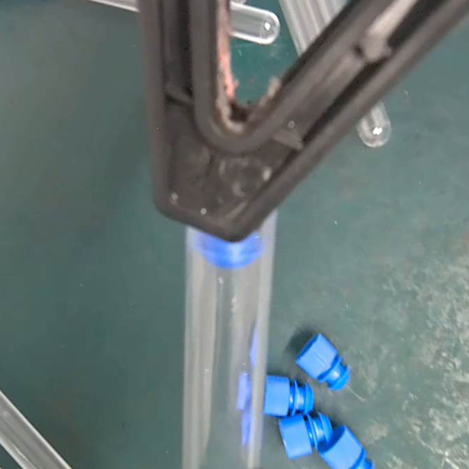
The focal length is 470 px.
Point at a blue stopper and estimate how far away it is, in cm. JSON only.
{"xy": [318, 358], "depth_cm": 19.3}
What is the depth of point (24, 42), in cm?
24.5
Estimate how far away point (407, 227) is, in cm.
20.1
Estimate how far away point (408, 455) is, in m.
0.192
